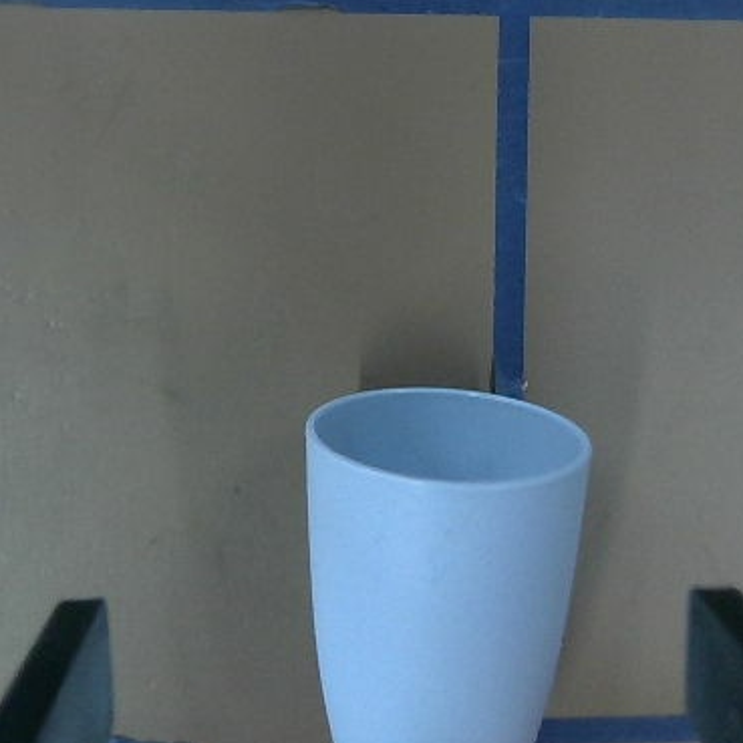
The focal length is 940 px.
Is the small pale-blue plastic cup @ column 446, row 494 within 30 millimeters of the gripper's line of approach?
yes
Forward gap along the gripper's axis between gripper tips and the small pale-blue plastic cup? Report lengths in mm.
To be level with the small pale-blue plastic cup, the gripper must still advance 61 millimeters.
